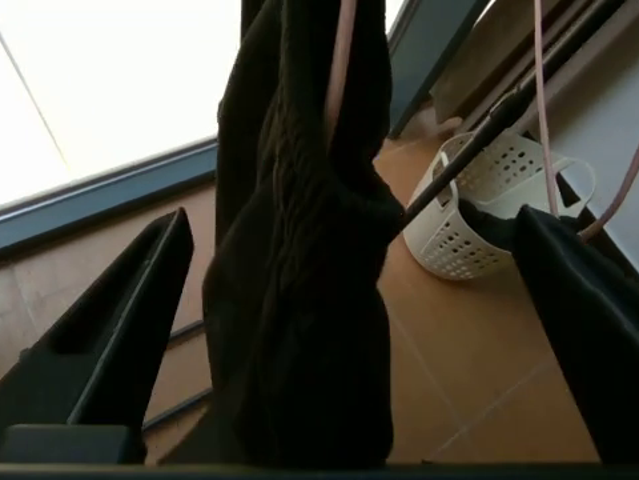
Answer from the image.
From this vantage point, how far off is the spot at 523,376?
Options: 125 cm | 38 cm | 84 cm | 56 cm
Answer:
125 cm
please estimate depth for the spot at 569,123
Options: 127 cm | 238 cm | 834 cm | 446 cm
Answer:
127 cm
Which of the spot at 477,330 and the spot at 454,22 is at the front, depth-wise?
Options: the spot at 477,330 | the spot at 454,22
Answer:
the spot at 454,22
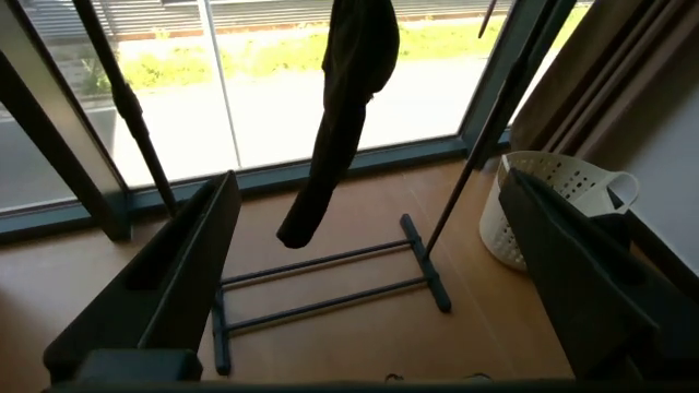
From this vantage point, how far off is the spot at 695,91?
Options: 164 cm | 367 cm | 245 cm | 110 cm
Answer:
110 cm
please estimate depth for the spot at 590,67
Options: 113 cm | 278 cm | 177 cm | 72 cm
Answer:
113 cm
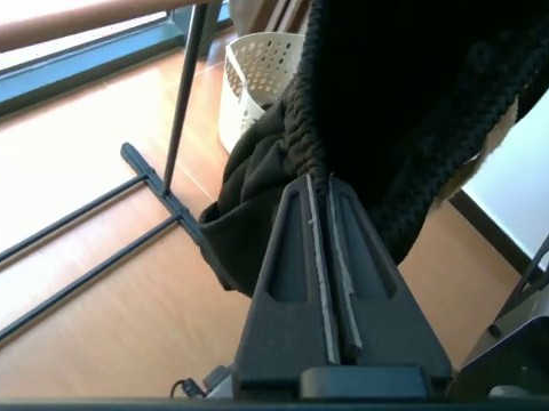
From this vantage point, how far off is the spot at 187,179?
Options: 63 cm | 117 cm
Answer:
117 cm
please estimate depth for the spot at 64,75
Options: 209 cm | 33 cm | 112 cm | 61 cm
Answer:
112 cm
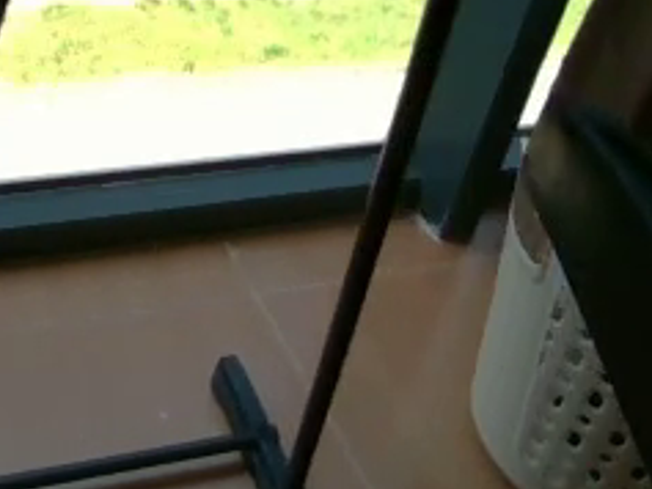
From this vantage point, how far off is the spot at 72,440?
Options: 174 cm | 305 cm | 100 cm
Answer:
100 cm
please estimate depth for the spot at 160,421
Options: 105 cm | 51 cm
Answer:
105 cm
